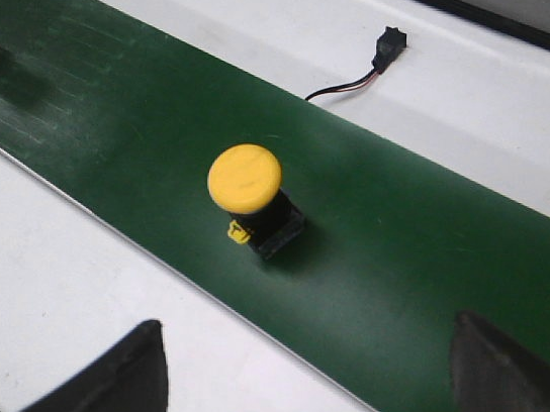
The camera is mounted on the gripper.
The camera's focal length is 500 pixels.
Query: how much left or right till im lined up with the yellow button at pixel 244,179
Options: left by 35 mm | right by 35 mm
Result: left by 35 mm
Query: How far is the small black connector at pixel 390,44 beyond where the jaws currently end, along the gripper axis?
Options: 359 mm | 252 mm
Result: 359 mm
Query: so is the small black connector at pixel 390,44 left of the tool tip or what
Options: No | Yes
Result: No
